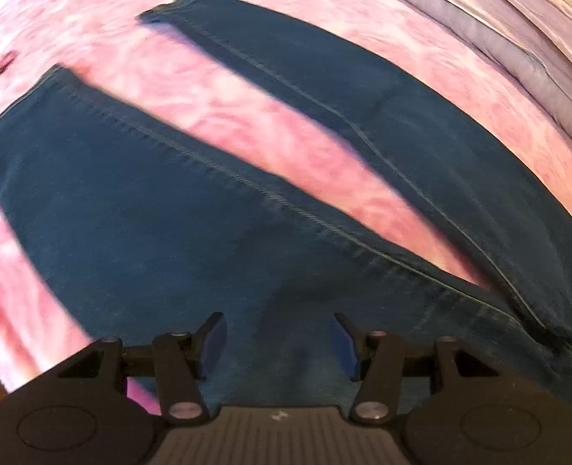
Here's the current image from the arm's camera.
Operator: Which is farther from the spot the photo was taken from, the surface at (412, 356) or the surface at (359, 271)?
Robot: surface at (359, 271)
Operator: Let me check the distance from the surface at (412, 356) to the surface at (359, 271). [centimetres] Round it. Number only.
Robot: 14
Operator: Hey, which is nearer the camera, the surface at (260, 267) or the surface at (530, 267)?
Robot: surface at (260, 267)
Operator: Measure the surface at (293, 298) to the surface at (530, 267), straight line. [centimetres] Round it. Number only.
Robot: 28
Operator: farther from camera: the surface at (244, 150) or the surface at (293, 298)?
Robot: surface at (244, 150)
Operator: Is the surface at (322, 390) more distant from the camera than 40 centimetres?
Robot: No.
Operator: Estimate how far the surface at (322, 390) lies from the surface at (260, 267) in the physical scene. [centimetres] Round it. Number only.
Robot: 9
